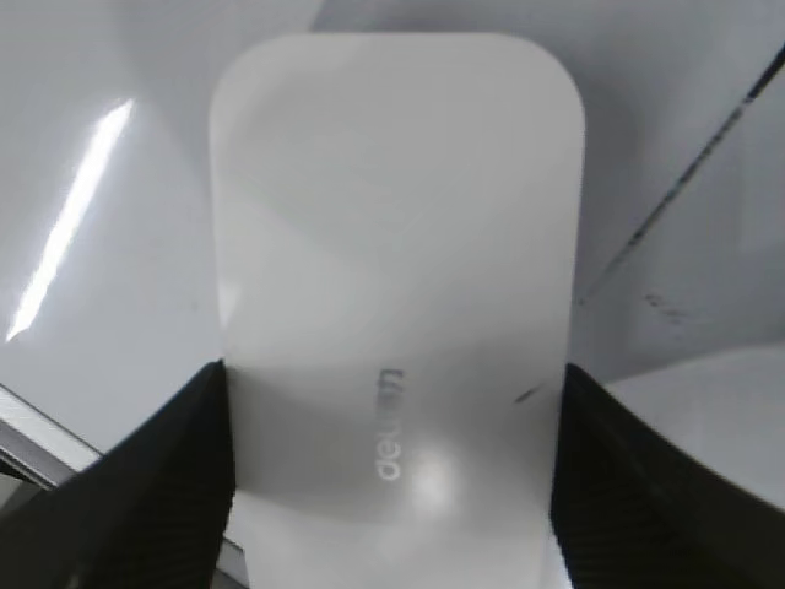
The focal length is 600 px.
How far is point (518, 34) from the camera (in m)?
0.13
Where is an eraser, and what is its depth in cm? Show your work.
Position in the image: (393, 271)
Opposite edges: (220, 311), (569, 311)
Apparent span = 569 − 220 = 349 px
Physical span ≈ 5.9 cm
Depth = focal length × physical span ÷ apparent span = 600 × 5.9 ÷ 349 = 10.1 cm
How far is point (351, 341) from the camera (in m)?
0.10
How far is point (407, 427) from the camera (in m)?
0.11
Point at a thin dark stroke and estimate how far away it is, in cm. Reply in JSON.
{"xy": [700, 160], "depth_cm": 12.5}
